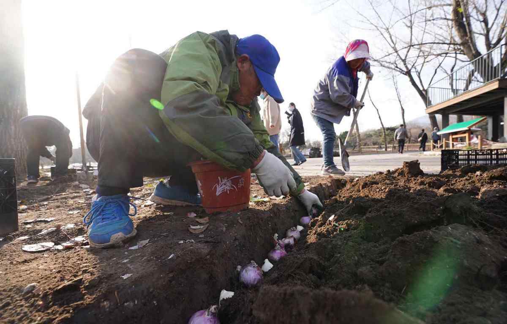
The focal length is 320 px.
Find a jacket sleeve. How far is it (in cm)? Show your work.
Location: (203, 104)
Edge pixels: (176, 44), (235, 168)
Span in pixels = sqrt((235 - 176)^2 + (168 - 44)^2) = 137 px
Real span: about 41.7 cm
Depth = focal length * real span / span in pixels = 320 * 41.7 / 137 = 97.4 cm
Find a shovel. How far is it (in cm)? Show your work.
Location: (344, 144)
Edge pixels: (343, 169), (366, 79)
Span in pixels = sqrt((366 - 343)^2 + (169 - 79)^2) = 93 px
Real span: about 84.3 cm
Depth = focal length * real span / span in pixels = 320 * 84.3 / 93 = 290.1 cm
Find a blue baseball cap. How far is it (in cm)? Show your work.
Location: (262, 62)
Edge pixels: (250, 36), (281, 102)
Span in pixels = sqrt((281 - 250)^2 + (102 - 36)^2) = 73 px
Real span: about 27.6 cm
Depth = focal length * real span / span in pixels = 320 * 27.6 / 73 = 121.0 cm
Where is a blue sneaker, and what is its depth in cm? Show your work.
Location: (110, 221)
Edge pixels: (93, 246), (126, 195)
Span in pixels = sqrt((126 - 93)^2 + (246 - 195)^2) = 61 px
Real span: about 19.5 cm
Depth = focal length * real span / span in pixels = 320 * 19.5 / 61 = 102.3 cm
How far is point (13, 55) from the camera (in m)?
3.616
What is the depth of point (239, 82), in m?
1.232
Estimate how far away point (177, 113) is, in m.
0.923
